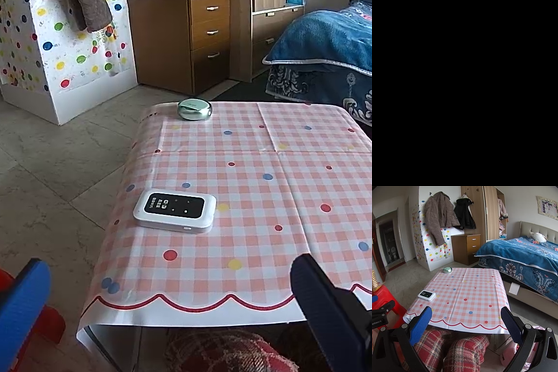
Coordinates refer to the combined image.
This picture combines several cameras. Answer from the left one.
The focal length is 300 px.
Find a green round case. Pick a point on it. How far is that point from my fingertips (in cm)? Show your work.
Where the fingertips would meet: at (169, 257), depth ≈ 13.1 cm
Green round case: at (194, 108), depth ≈ 56.0 cm
Forward = object depth − fingertip depth = 56.0 − 13.1 = 42.9 cm
Right of the fingertips ≈ 4.6 cm
Down from the fingertips ≈ -17.0 cm
Distance = √(forward² + right² + down²) = √(42.9² + 4.6² + (-17.0)²) = 46.4 cm
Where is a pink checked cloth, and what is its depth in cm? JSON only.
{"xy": [292, 191], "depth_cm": 39.1}
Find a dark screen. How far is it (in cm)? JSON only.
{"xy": [175, 210], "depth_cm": 35.6}
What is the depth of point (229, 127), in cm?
53.9
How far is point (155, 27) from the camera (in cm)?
152.3
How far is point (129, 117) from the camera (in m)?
1.532
